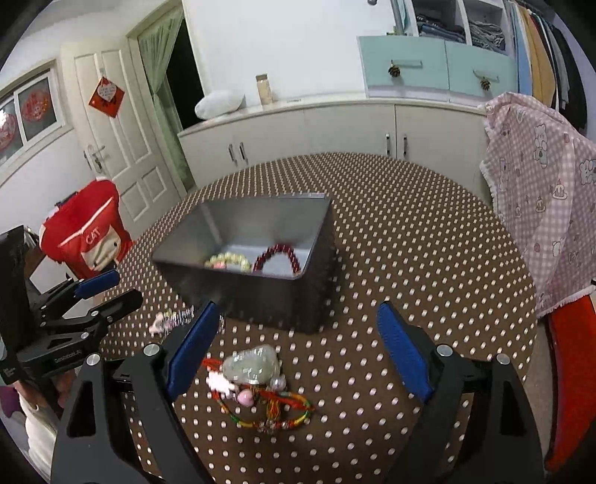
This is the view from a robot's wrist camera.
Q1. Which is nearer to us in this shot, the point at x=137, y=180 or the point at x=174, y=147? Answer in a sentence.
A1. The point at x=137, y=180 is nearer.

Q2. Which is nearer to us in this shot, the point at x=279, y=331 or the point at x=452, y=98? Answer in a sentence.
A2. The point at x=279, y=331 is nearer.

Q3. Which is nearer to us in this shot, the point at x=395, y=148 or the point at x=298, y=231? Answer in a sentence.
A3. The point at x=298, y=231 is nearer.

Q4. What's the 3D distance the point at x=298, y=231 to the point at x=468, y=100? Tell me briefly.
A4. Around 1001 mm.

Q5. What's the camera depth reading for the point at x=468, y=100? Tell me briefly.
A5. 620 mm from the camera.

